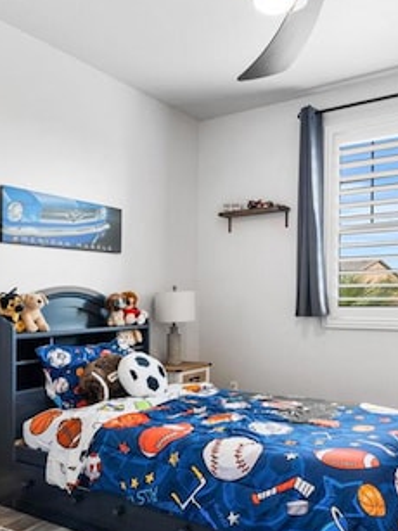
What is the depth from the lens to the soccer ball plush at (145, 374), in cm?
329.1
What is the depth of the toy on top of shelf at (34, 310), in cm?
319.7
